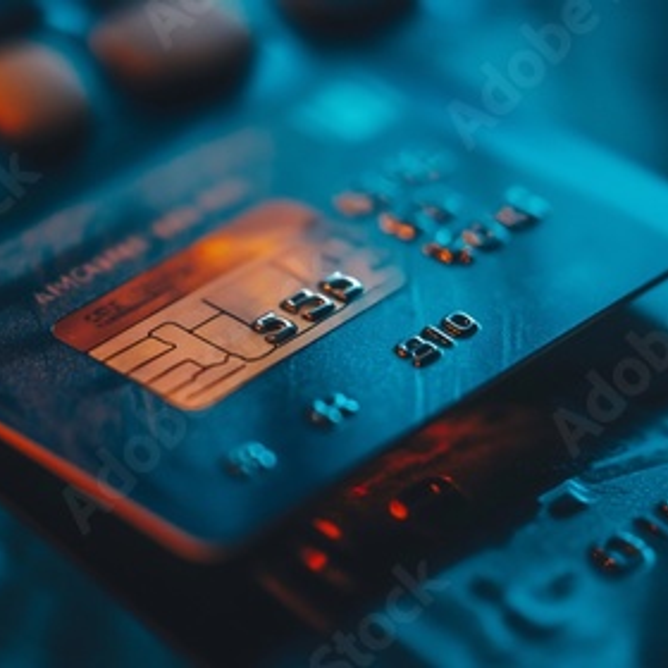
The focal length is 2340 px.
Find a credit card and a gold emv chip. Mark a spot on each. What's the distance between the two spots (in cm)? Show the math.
Credit card: pixel (277, 308), depth: about 20.9 cm
Gold emv chip: pixel (232, 306), depth: about 21.1 cm
Difference in the image plane: about 0.4 cm
Depth difference = 21.1 - 20.9 = 0.2 cm
Distance = sqrt(difference in the image plane^2 + depth difference^2) = sqrt(0.4^2 + 0.2^2) = 0.4 cm
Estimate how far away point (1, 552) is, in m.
0.20
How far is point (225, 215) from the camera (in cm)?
22.5
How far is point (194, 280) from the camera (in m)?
0.21
